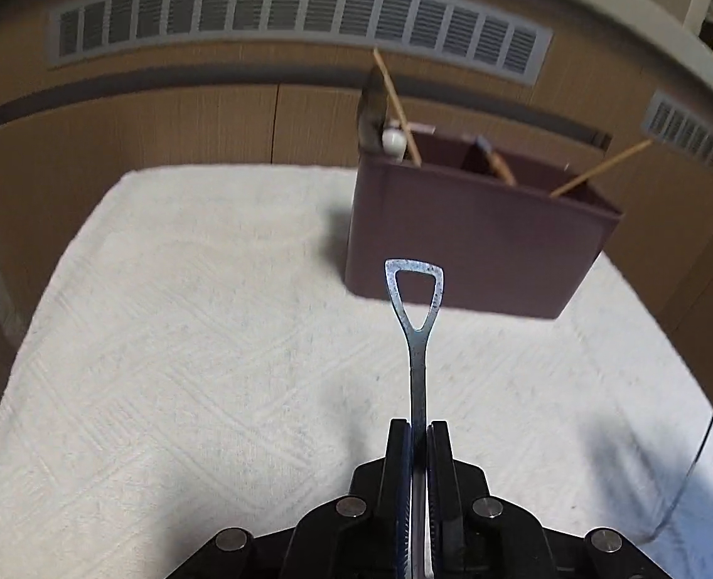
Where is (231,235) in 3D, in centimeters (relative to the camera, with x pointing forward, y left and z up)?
(30.9, 10.4, 4.6)

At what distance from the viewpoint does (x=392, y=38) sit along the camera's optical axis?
1.148 ft

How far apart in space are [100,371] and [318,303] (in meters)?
0.15

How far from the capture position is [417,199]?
0.723ft

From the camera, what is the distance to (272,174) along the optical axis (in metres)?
0.41

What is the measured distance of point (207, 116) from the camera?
1.268 feet

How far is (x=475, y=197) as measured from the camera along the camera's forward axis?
21.6 cm

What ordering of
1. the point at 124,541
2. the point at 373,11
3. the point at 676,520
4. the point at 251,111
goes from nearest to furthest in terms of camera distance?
1. the point at 124,541
2. the point at 676,520
3. the point at 373,11
4. the point at 251,111

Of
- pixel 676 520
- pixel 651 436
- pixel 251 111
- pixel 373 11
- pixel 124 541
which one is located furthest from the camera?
pixel 251 111

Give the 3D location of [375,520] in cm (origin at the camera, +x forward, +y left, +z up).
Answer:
(6.9, -0.2, -4.7)

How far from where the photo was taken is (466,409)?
8.30 inches

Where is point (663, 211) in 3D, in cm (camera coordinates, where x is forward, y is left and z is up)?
(51.4, -53.1, 15.7)

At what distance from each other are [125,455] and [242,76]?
378 mm

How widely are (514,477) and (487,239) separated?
14.7 centimetres

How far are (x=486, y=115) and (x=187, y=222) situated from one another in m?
0.35

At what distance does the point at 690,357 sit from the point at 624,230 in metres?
0.39

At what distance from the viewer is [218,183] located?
37.9cm

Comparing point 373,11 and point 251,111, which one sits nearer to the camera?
point 373,11

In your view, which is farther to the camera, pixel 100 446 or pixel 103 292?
pixel 103 292

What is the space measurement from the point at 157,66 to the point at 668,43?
2.022ft

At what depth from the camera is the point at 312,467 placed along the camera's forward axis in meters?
0.17

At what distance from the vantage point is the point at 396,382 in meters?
0.22

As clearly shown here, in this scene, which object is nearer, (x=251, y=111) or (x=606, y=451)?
(x=606, y=451)
